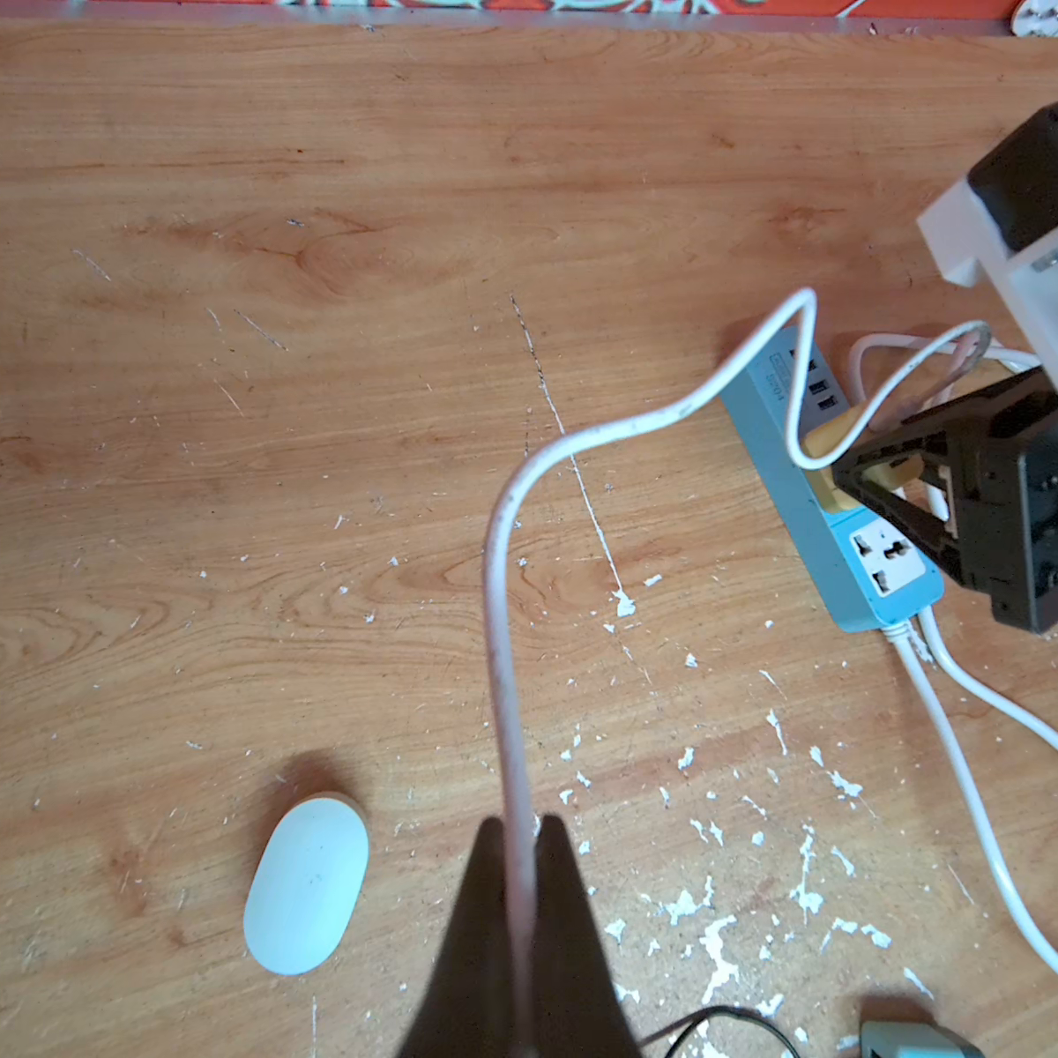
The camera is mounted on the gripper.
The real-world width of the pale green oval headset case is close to 4.1 cm.
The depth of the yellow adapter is 30.3 cm.
